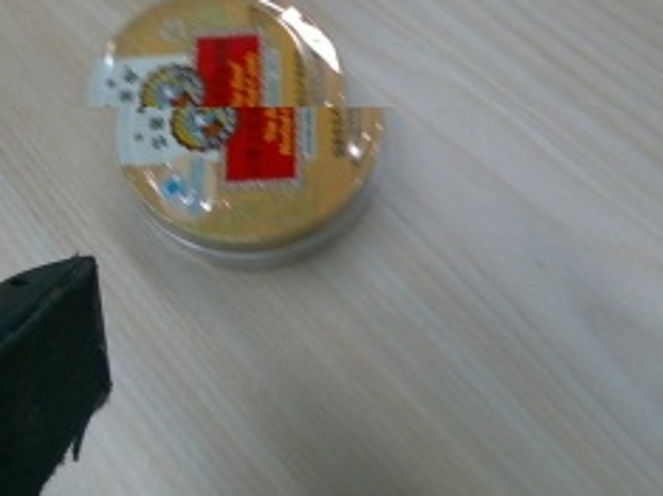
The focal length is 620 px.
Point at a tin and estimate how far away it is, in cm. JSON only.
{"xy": [238, 142], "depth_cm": 16.2}
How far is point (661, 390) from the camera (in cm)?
16.1
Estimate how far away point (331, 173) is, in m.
0.160
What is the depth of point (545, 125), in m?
0.189
